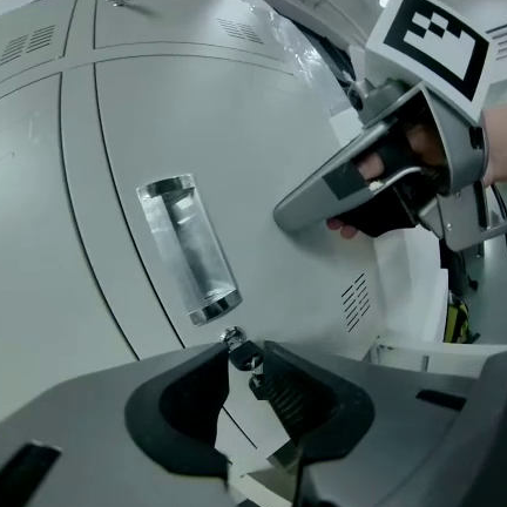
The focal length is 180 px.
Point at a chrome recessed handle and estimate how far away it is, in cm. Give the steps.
Position in the image: (186, 248)
Edges: (162, 259), (216, 237)
Size in pixels = sqrt((216 - 162)**2 + (259 - 237)**2) = 58 px
Physical size ~ 4.2 cm
Distance = focal length * physical size / size in pixels = 180 * 4.2 / 58 = 13.0 cm
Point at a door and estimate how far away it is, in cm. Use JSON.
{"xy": [258, 134], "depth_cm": 16.0}
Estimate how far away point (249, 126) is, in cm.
15.6
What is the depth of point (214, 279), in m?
0.132
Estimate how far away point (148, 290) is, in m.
0.110
